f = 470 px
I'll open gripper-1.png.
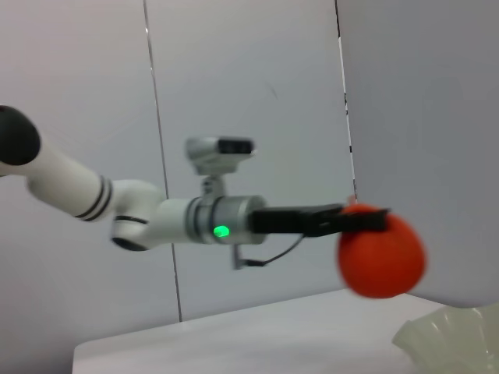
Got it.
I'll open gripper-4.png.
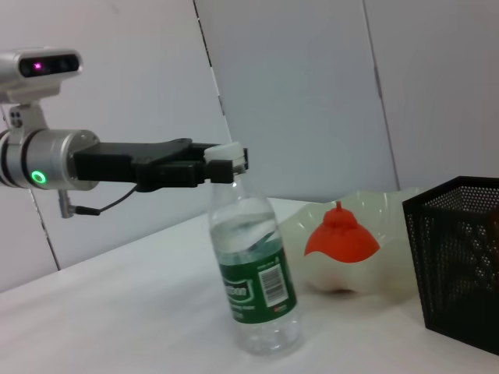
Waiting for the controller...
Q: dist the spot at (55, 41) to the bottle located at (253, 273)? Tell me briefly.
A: About 65.0 centimetres, straight-line.
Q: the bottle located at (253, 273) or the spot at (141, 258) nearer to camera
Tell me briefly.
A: The bottle located at (253, 273) is nearer.
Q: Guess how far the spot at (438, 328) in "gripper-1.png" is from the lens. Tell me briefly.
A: It's 57.5 centimetres away.
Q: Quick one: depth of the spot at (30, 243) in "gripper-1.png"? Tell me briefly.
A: Estimated at 81.0 centimetres.
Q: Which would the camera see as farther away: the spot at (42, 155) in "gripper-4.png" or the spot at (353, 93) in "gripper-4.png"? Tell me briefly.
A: The spot at (353, 93) in "gripper-4.png" sits farther back.
